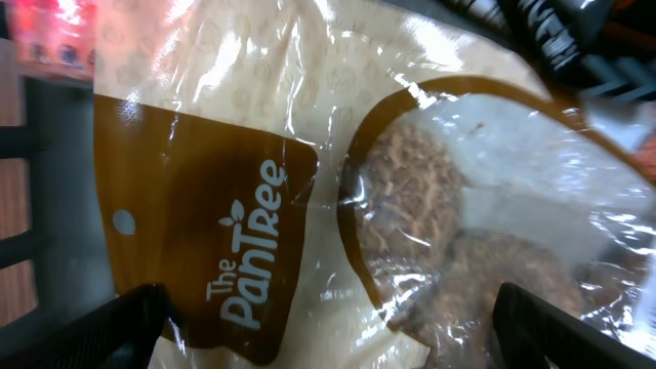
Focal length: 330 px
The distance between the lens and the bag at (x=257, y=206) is 99 millimetres.
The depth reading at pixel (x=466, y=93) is 106 millimetres.
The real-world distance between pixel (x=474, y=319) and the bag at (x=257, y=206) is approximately 74 millimetres.
